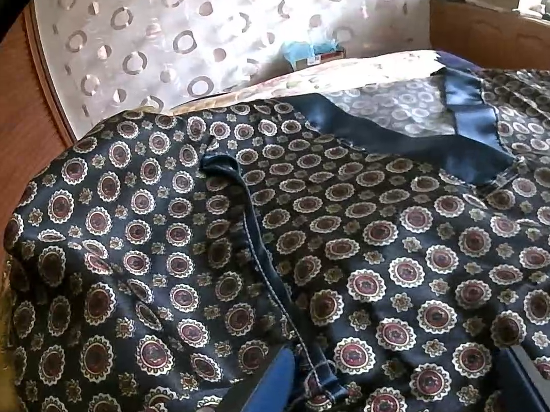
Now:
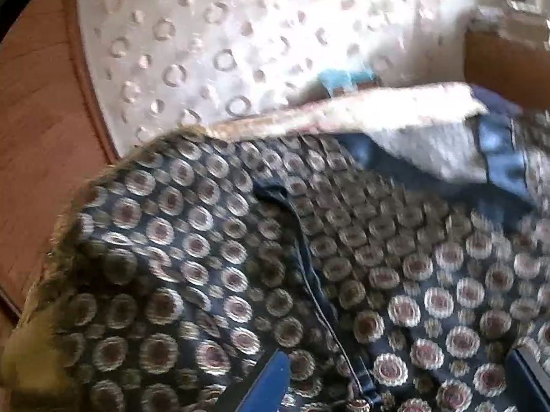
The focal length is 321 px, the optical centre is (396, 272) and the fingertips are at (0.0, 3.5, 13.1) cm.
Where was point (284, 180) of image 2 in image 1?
[232, 150]
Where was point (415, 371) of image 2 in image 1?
[382, 354]
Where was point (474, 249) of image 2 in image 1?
[444, 210]
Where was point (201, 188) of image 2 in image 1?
[143, 169]
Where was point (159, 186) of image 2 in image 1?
[95, 172]
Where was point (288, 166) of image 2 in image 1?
[238, 135]
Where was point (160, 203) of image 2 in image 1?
[98, 191]
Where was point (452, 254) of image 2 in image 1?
[419, 217]
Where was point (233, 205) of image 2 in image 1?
[177, 183]
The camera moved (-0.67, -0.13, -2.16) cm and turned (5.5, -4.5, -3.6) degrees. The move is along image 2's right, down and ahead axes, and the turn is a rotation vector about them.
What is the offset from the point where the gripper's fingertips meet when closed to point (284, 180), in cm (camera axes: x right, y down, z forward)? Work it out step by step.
In image 1: (232, 150)
Lens distortion: too large to triangulate
Depth by eye ~ 22.5 cm
Right of the camera ~ -8.5 cm
Down from the camera ~ -7.0 cm
Offset = (right, down, depth) - fingertips = (-8.5, -7.0, 22.5) - (0.0, 3.5, 13.1) = (-8.5, -10.5, 9.4) cm
Between the fingers? no
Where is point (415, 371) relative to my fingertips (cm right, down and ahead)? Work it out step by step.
In image 1: (382, 354)
Lens distortion: too large to triangulate
Depth by eye ~ 14.1 cm
Right of the camera ~ 0.8 cm
Down from the camera ~ 4.5 cm
Offset = (right, down, depth) - fingertips = (0.8, 4.5, 14.1) - (0.0, 3.5, 13.1) = (0.8, 1.0, 1.0) cm
Between the fingers? maybe
